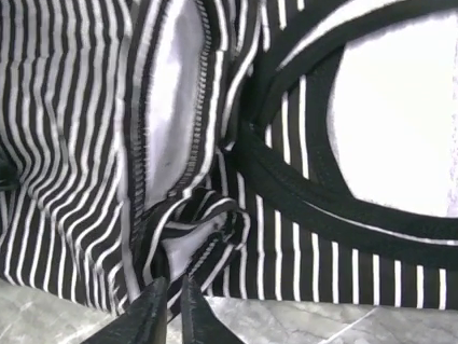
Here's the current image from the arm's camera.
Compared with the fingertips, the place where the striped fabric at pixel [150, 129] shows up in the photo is higher.
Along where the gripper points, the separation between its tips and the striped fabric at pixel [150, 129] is 8.6 cm.
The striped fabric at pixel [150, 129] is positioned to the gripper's left.
